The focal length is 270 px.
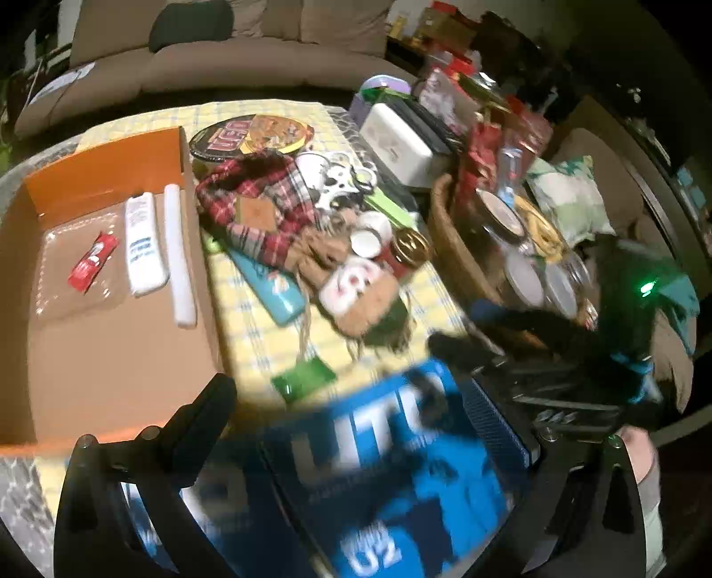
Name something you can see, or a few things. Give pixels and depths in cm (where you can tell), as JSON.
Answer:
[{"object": "yellow checked cloth", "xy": [267, 320], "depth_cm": 25.2}, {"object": "white tube", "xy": [143, 242], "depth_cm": 21.6}, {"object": "sofa", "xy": [223, 58]}, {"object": "white stick", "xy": [178, 258], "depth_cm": 23.4}, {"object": "orange cardboard box", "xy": [107, 338]}, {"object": "red packet", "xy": [91, 262]}]

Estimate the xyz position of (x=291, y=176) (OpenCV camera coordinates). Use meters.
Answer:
(-0.061, -0.125, 0.264)

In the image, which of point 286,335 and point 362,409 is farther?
point 286,335

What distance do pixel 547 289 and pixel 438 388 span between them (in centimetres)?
23.6

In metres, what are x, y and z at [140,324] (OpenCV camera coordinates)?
(-0.196, 0.027, 0.202)

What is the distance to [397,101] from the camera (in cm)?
40.0

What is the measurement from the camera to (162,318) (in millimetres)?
213

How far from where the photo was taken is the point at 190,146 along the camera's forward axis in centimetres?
26.2

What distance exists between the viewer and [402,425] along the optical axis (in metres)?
0.188

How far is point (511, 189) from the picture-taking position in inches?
15.12

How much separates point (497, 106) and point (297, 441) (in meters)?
0.464

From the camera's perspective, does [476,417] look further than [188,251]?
No

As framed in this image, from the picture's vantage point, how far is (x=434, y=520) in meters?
0.153

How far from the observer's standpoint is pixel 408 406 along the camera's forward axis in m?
0.198

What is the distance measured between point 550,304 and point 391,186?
1.002ft

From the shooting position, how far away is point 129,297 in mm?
207

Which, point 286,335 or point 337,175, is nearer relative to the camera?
point 286,335

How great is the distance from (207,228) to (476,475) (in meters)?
0.359
